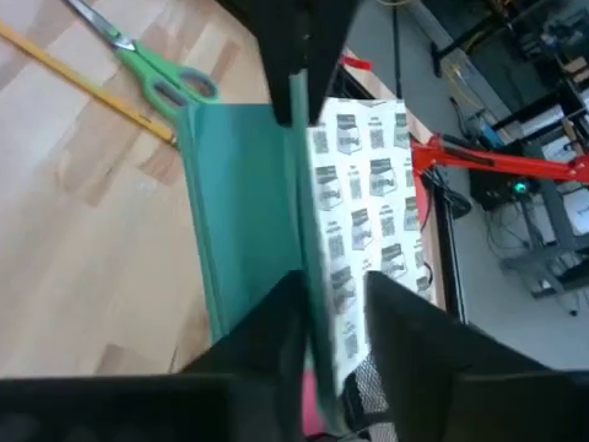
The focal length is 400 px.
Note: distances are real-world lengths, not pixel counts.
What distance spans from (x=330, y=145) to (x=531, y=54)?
5.333 m

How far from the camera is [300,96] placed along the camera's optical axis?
9.2 centimetres

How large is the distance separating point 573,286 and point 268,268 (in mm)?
4045

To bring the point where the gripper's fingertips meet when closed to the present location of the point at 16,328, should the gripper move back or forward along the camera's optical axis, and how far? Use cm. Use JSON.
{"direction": "forward", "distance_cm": 11.3}

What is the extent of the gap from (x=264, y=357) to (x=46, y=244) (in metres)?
0.240

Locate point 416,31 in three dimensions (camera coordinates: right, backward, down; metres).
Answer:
(1.370, -4.370, -2.123)

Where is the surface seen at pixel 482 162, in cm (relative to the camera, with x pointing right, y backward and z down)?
(25.5, -52.7, -7.9)

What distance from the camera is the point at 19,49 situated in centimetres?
28.8

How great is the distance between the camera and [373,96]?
63.7cm

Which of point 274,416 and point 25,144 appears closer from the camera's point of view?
point 274,416

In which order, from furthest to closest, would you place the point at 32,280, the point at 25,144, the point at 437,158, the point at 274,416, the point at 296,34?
the point at 437,158
the point at 25,144
the point at 32,280
the point at 296,34
the point at 274,416

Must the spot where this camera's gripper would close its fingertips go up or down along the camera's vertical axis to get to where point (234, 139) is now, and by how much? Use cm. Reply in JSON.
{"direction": "up", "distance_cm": 3.8}

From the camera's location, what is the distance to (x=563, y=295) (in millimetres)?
3739

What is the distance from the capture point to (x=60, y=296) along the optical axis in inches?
9.57

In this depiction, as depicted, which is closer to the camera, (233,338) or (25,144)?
(233,338)

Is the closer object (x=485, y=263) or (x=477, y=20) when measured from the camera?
(x=485, y=263)

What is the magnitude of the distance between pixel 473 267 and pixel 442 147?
2568 millimetres

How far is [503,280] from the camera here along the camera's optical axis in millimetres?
3105

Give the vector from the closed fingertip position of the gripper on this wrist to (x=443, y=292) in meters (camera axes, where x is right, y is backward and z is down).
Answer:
(0.201, -0.457, 0.086)

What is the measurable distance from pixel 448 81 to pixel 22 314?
4.817 m

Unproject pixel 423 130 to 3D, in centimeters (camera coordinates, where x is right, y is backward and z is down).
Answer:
(25.8, -78.1, -17.9)

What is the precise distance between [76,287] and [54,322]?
0.024 metres

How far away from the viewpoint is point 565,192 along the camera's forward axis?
128.68 inches

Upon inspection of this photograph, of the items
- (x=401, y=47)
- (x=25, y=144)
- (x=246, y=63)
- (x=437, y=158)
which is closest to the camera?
(x=25, y=144)

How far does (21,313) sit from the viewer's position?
0.743 ft

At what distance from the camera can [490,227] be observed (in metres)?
3.364

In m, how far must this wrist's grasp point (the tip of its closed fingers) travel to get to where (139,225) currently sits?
0.227
